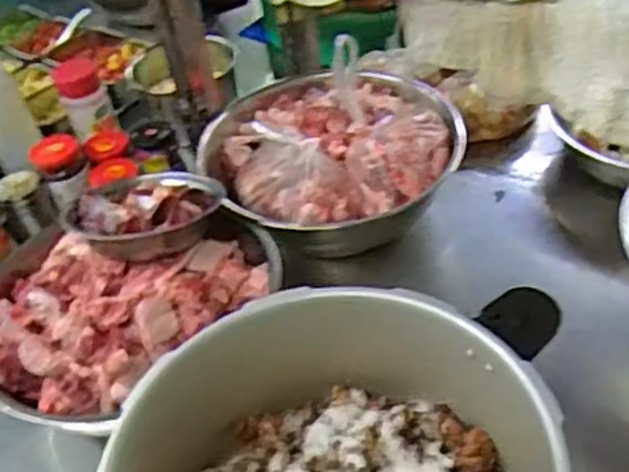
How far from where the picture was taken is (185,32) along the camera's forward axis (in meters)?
0.989

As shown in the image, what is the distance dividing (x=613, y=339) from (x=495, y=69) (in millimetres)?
405

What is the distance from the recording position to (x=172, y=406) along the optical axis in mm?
626

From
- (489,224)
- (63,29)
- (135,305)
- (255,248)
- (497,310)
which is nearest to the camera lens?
(497,310)

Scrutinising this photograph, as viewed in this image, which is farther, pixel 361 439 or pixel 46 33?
pixel 46 33

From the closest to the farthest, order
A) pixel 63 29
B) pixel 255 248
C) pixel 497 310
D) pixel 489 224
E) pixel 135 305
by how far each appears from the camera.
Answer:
pixel 497 310 < pixel 135 305 < pixel 255 248 < pixel 489 224 < pixel 63 29

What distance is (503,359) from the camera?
0.592 meters

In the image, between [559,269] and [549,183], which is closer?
[559,269]

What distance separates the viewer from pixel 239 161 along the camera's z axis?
3.459ft

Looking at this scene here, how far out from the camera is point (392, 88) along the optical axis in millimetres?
1089

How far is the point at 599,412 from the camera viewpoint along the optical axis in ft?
2.804

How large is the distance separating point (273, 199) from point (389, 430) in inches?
15.31

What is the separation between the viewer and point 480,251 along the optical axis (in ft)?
3.314

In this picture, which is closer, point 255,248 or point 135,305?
point 135,305

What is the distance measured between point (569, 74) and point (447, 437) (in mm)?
348

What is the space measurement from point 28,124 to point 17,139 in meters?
0.028

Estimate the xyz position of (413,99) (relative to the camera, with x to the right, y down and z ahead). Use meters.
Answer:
(0.145, -0.199, 1.090)

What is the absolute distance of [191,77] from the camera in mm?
1042

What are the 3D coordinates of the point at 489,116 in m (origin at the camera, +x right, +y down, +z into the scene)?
(0.263, -0.179, 1.113)

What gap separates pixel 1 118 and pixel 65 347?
462mm

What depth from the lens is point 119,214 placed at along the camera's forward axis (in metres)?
0.859

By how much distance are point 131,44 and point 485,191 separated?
0.749m

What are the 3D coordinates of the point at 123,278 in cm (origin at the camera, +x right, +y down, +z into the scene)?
(-20.8, 4.7, 82.6)
